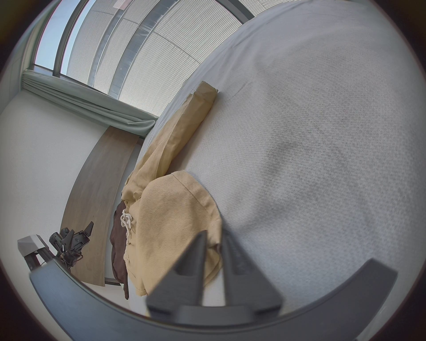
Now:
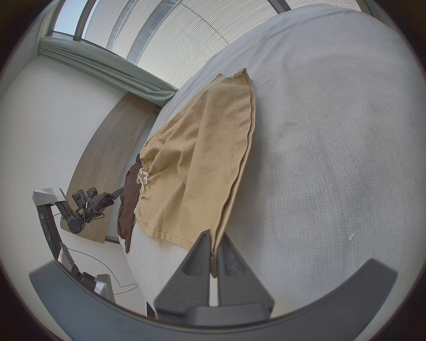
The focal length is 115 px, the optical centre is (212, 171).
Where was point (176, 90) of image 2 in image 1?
[157, 118]
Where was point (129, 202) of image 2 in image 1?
[119, 246]
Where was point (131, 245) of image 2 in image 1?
[129, 292]
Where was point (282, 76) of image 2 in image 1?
[258, 78]
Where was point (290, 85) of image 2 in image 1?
[272, 85]
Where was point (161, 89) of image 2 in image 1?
[141, 119]
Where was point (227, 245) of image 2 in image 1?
on the gripper
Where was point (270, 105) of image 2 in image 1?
[249, 120]
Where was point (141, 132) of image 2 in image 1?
[127, 165]
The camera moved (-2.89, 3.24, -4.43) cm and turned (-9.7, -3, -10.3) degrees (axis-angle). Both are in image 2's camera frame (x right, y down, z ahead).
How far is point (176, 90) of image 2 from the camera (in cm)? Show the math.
In image 1: (157, 118)
Lens distortion: too large to triangulate
Depth by eye ~ 106.9 cm
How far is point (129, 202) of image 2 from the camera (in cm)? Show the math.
In image 1: (119, 246)
Lens distortion: too large to triangulate
Depth by eye ~ 41.8 cm
